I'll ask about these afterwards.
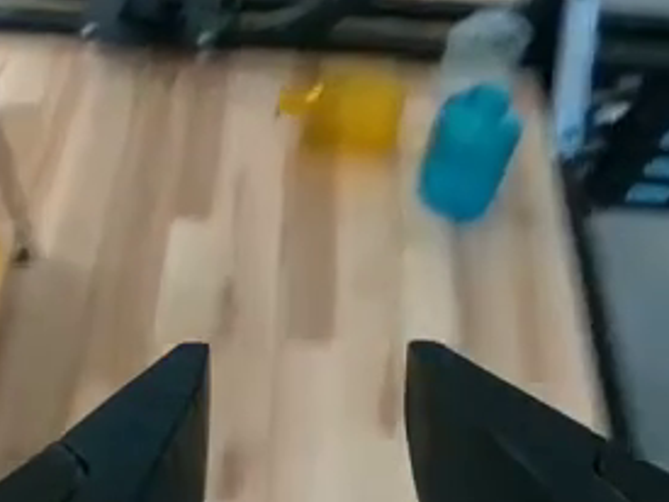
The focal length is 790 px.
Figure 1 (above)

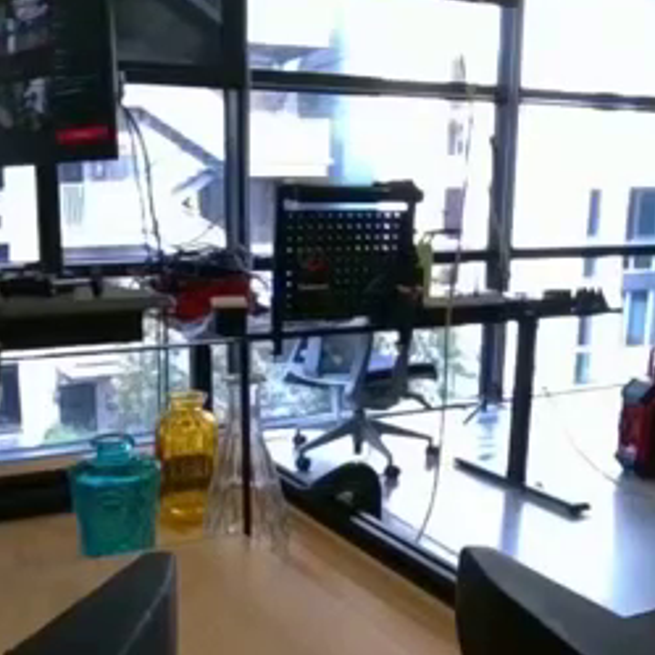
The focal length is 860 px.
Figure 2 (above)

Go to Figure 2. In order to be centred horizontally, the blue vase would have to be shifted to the right.
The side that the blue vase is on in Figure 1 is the right.
